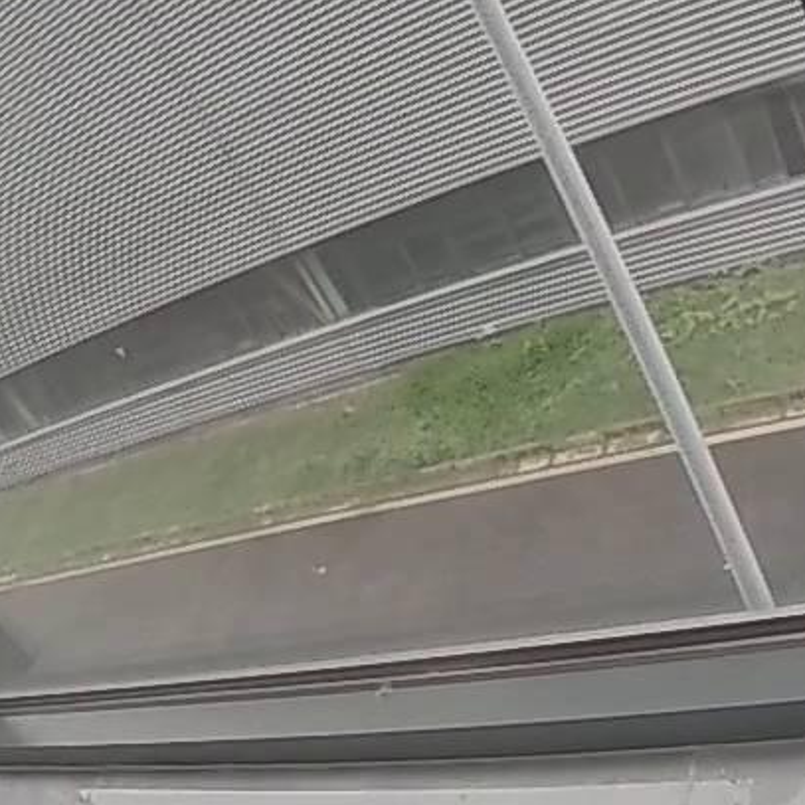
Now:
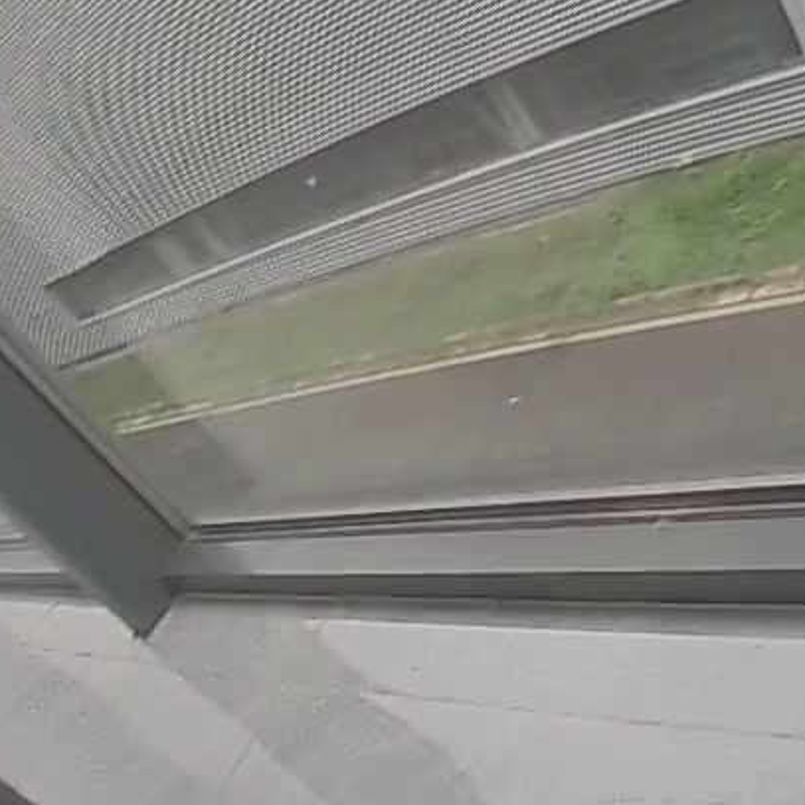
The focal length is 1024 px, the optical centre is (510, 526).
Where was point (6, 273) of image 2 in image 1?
out of view
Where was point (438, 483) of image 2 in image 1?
[190, 657]
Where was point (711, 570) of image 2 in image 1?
[423, 729]
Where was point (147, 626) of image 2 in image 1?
out of view
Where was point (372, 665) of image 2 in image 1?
out of view
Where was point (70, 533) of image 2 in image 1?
out of view
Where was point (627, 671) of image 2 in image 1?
out of view
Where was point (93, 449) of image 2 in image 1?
out of view
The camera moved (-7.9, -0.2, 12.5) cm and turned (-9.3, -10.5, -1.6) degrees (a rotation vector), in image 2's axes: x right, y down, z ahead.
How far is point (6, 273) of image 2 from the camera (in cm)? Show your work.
In image 1: out of view, so can't triangulate
Depth by eye ≈ 111.8 cm
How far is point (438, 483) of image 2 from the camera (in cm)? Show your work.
In image 1: (190, 657)
Lens distortion: too large to triangulate
Depth by eye ≈ 110.6 cm
